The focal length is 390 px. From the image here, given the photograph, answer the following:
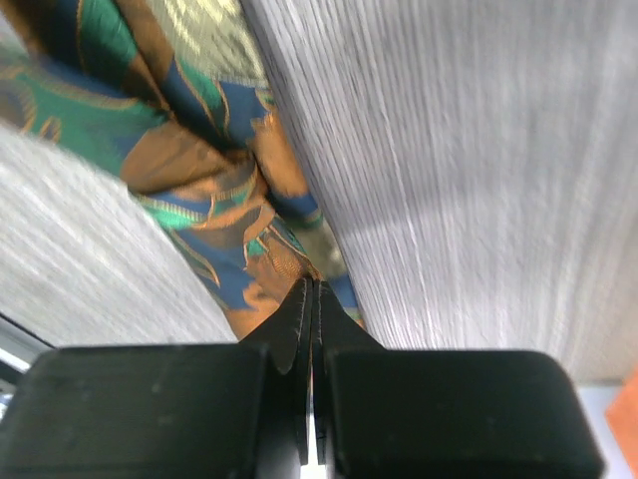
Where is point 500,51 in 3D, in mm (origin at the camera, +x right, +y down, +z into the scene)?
(52, -54, 111)

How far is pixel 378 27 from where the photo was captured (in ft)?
0.350

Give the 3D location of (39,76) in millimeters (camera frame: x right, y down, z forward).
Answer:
(-69, -40, 94)

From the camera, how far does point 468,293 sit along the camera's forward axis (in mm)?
194

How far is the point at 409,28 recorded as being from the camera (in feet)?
0.350

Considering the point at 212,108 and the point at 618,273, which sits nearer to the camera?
the point at 212,108

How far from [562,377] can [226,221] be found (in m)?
0.115

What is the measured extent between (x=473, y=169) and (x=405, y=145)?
0.028 metres

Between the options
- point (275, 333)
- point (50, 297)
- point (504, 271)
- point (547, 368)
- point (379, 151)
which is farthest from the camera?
point (50, 297)

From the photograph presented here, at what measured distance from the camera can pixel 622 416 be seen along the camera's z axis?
273 mm

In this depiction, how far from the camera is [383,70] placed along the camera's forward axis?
11.5 centimetres

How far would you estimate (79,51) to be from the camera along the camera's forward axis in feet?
0.331

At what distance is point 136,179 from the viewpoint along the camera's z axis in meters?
0.118

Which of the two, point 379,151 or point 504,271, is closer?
point 379,151

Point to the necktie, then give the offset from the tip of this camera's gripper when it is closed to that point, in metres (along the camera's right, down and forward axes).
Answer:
(190, 150), offset (-0.036, -0.044, -0.034)

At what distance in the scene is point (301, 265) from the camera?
0.513 ft

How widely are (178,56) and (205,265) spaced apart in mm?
86

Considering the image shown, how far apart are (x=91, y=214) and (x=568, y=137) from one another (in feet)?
0.597
